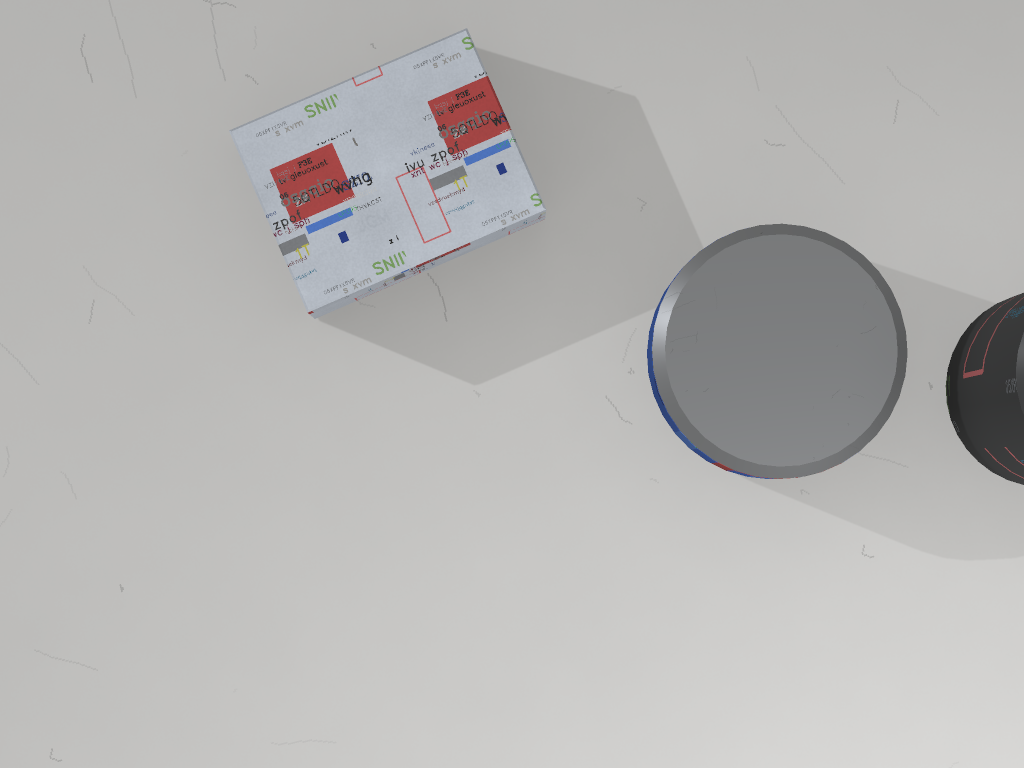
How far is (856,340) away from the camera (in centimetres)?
71.7

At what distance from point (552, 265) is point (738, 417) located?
0.290 feet

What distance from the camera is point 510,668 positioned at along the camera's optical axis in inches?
29.41

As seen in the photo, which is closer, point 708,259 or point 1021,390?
point 1021,390

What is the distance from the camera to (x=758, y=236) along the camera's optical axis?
71.9 cm

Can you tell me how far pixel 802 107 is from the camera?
75.6 cm

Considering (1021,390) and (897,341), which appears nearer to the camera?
(1021,390)

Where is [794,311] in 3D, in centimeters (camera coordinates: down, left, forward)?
(-2.4, -9.3, 71.7)

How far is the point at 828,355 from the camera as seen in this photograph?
717 millimetres

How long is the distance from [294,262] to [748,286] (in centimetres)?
15.1

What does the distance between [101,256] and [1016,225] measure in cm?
31.8

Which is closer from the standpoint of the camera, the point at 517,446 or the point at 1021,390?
the point at 1021,390

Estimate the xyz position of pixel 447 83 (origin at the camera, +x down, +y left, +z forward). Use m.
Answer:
(-0.101, 0.022, 0.726)

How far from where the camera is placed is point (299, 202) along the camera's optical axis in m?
0.725

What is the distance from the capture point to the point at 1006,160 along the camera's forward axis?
755 mm

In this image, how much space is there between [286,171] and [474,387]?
99 mm

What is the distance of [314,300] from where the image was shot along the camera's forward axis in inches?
28.47
